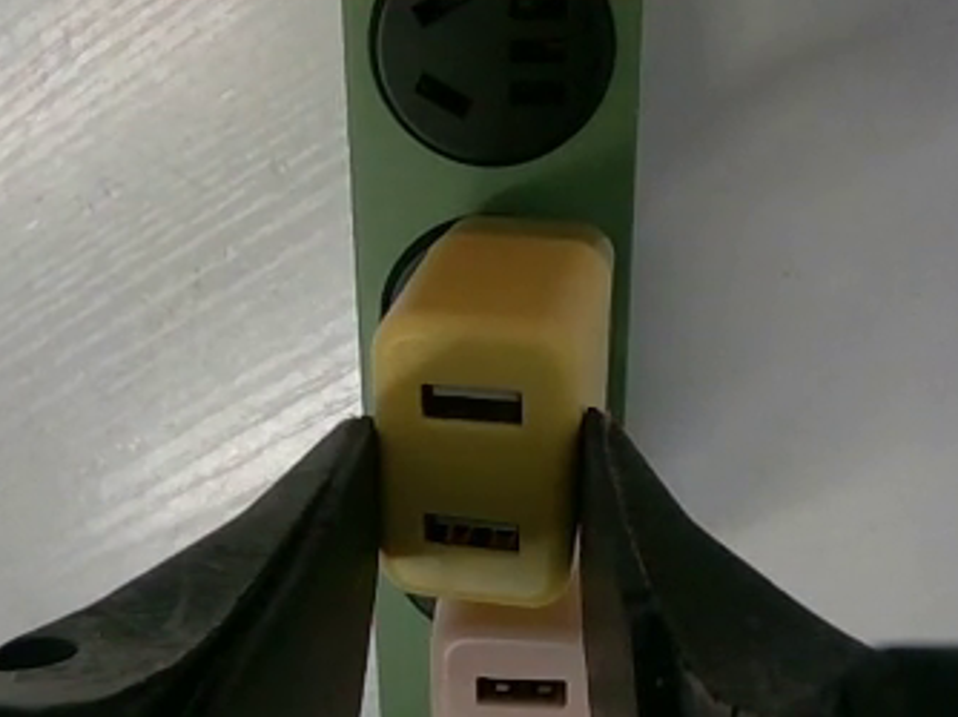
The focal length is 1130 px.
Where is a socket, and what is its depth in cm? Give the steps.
Pixel: (491, 78)
Endpoints: (377, 77), (609, 77)
Size in pixels = 609 - 377 = 232 px
Real size ≈ 3.5 cm
Distance = focal length · real size / size in pixels = 1130 · 3.5 / 232 = 17.0 cm
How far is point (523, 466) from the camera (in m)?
0.140
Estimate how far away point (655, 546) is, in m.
0.099
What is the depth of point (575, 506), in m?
0.143
